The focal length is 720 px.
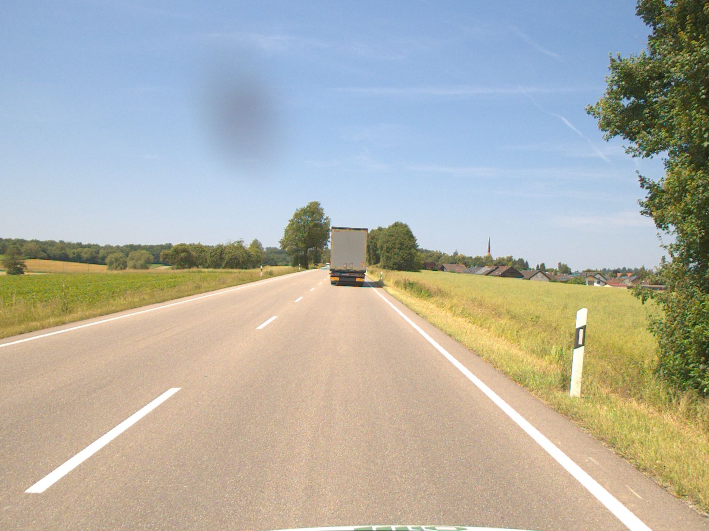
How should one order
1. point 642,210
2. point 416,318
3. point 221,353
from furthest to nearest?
point 416,318
point 642,210
point 221,353

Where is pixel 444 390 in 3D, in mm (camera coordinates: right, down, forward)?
(1098, 1464, 8760)

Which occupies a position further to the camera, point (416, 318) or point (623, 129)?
point (416, 318)

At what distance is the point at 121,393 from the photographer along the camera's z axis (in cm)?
840

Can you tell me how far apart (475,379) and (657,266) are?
18.1 ft

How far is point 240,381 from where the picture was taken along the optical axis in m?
9.46

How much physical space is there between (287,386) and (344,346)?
4554 millimetres

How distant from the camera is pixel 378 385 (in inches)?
358

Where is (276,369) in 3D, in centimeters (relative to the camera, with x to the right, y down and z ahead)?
(-114, 145, 1048)

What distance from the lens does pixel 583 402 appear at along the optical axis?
312 inches

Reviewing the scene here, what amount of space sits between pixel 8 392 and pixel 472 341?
8.76m

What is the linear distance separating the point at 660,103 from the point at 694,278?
3.12 m

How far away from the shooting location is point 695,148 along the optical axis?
35.1 ft

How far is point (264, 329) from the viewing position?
54.5ft

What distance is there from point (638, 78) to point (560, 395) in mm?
7001

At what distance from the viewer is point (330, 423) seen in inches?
275

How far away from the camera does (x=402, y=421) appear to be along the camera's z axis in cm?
706

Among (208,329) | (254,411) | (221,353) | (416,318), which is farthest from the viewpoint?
(416,318)

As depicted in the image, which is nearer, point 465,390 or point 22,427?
point 22,427

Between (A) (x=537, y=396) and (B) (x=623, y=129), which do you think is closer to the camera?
(A) (x=537, y=396)

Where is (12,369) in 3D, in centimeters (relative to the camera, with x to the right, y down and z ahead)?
(-475, 138, 1007)

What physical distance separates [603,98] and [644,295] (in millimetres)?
4036

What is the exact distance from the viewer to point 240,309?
22815 millimetres
